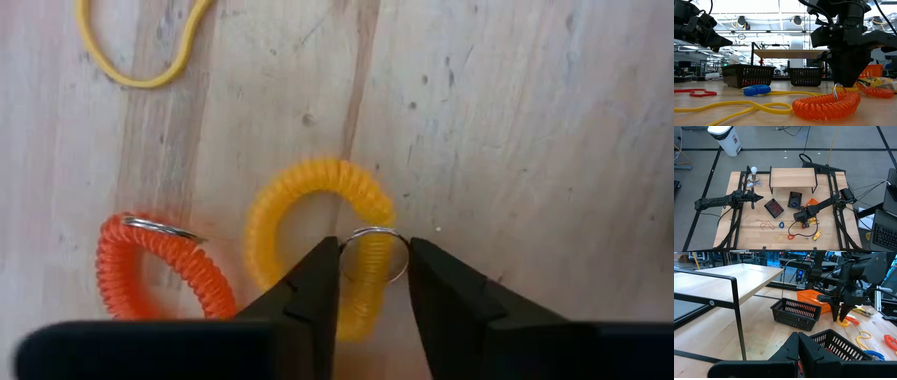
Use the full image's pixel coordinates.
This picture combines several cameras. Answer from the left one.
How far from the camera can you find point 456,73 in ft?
0.295

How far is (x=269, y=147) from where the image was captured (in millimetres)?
93

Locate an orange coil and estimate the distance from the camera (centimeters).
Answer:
(158, 268), 10.1 centimeters

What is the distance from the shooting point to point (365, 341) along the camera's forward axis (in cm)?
10.1

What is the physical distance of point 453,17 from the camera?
0.089m

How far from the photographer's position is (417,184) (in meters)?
0.093

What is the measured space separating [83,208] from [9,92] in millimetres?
38

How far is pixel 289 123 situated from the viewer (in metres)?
0.093

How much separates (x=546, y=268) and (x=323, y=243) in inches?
2.59

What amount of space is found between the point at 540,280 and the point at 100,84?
0.137 m

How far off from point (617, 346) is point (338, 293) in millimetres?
62

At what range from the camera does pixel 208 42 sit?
9.1 cm

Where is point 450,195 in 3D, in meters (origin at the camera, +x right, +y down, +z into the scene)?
(0.031, 0.001, 0.093)

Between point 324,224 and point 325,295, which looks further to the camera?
point 324,224

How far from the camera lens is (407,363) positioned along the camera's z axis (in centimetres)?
10.2

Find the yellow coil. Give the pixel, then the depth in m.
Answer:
(306,201), 0.095 m

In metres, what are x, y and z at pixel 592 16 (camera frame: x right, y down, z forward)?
(0.067, -0.046, 0.089)
